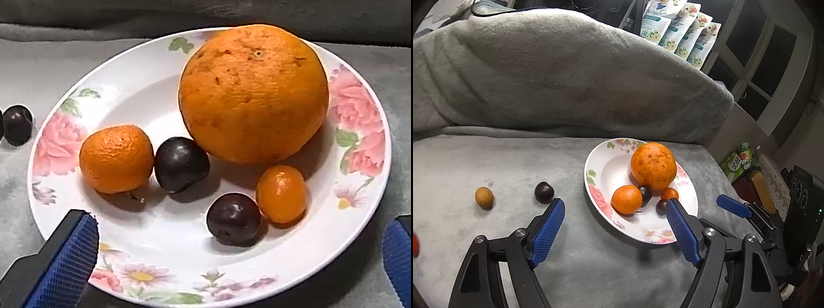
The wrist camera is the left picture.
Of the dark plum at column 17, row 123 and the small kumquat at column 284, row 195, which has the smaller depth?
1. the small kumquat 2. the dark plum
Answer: 1
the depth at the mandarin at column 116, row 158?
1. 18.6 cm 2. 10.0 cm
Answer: 1
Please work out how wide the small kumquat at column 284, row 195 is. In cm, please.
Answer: 2.3 cm
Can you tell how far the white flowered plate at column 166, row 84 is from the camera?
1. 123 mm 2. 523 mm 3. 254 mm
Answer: 3
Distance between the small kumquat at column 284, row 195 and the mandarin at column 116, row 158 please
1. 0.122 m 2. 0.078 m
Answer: 2
